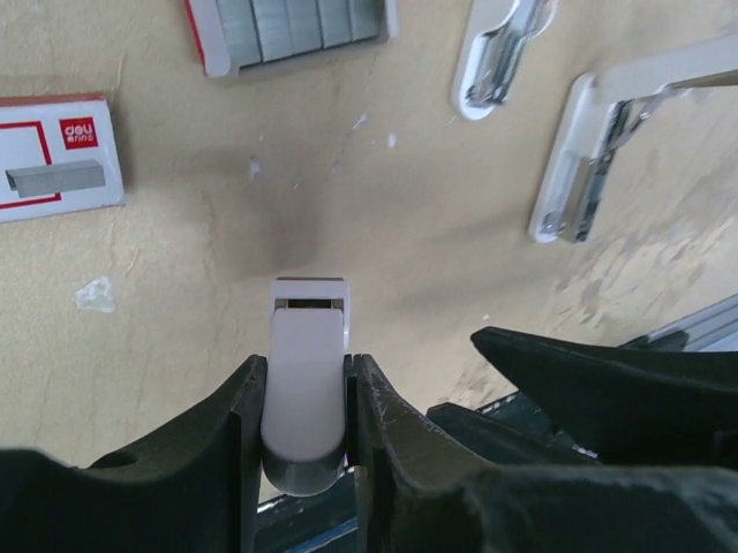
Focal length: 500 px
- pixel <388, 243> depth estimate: 27.4 centimetres
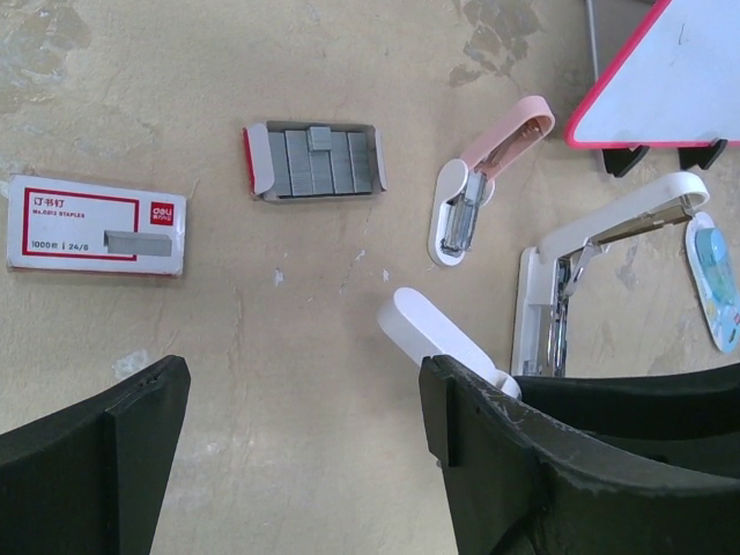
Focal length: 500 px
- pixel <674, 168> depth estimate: 51.5 centimetres
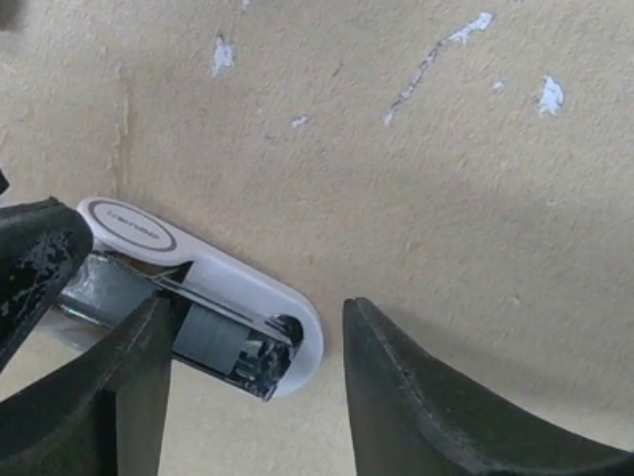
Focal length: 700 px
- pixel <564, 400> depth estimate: 16.8 centimetres
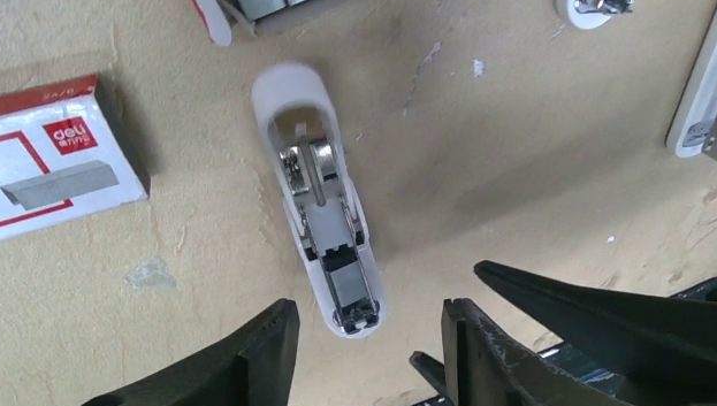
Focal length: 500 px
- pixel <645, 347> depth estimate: 14.9 centimetres
